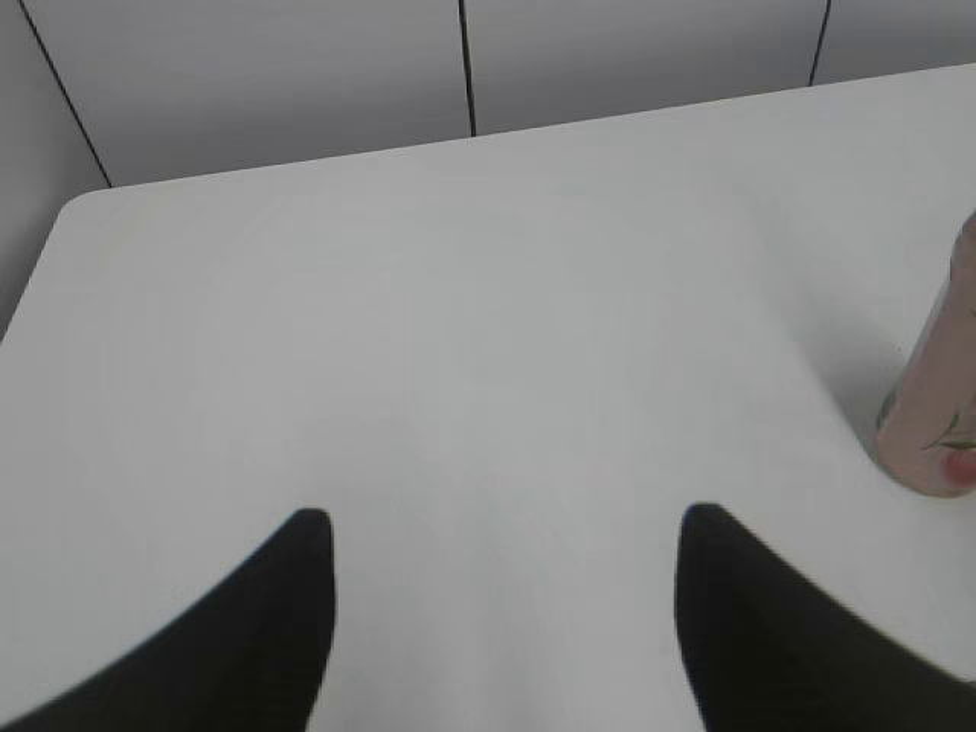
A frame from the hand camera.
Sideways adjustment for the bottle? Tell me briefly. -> 23 centimetres right, more or less.
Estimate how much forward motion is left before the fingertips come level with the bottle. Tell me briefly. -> Estimated 26 centimetres.
